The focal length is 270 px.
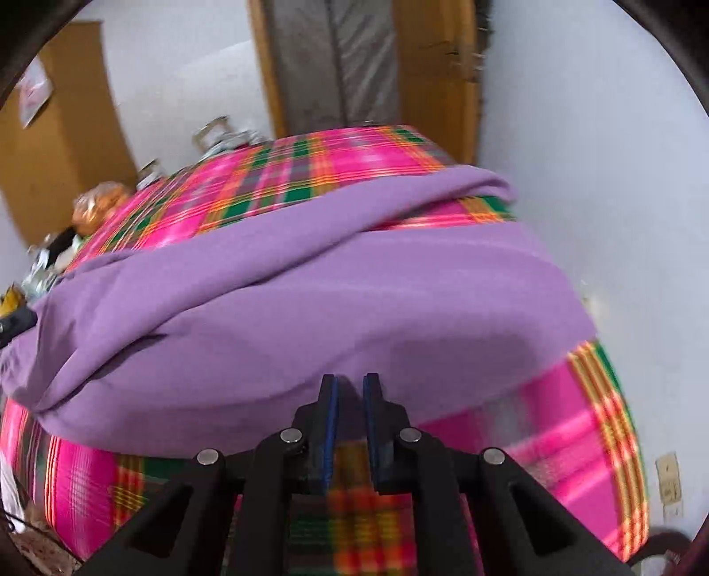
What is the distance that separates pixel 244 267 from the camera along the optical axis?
0.18m

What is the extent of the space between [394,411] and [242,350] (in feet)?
0.31

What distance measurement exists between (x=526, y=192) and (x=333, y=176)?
959 mm

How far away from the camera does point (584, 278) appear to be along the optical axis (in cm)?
65.1

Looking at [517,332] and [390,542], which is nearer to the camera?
[390,542]

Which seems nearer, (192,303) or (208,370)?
(208,370)

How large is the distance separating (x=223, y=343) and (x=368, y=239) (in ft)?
0.42

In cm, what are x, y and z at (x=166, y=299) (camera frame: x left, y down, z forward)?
(13.0, -0.8, 15.9)

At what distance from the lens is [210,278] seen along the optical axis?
17.0cm

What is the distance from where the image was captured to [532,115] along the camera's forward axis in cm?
63.1

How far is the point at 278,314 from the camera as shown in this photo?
15.5 centimetres

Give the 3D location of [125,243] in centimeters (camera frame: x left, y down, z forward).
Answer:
(35.4, -10.6, 30.8)

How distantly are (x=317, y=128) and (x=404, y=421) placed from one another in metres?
1.97

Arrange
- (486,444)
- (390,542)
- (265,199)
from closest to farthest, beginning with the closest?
(390,542), (486,444), (265,199)

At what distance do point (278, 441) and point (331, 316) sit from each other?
8.8cm

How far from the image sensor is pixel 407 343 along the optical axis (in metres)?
0.14

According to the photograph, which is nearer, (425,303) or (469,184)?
(425,303)

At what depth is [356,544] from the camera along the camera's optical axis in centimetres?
8.1

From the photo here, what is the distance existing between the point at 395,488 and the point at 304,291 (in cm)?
12.6

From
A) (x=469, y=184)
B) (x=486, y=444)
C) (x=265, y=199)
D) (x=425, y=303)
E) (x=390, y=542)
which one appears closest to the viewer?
(x=390, y=542)

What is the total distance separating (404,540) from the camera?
0.262 feet

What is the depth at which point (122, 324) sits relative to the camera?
5.78 inches

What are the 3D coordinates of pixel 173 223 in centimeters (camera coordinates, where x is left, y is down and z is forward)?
(24.6, -12.2, 30.5)
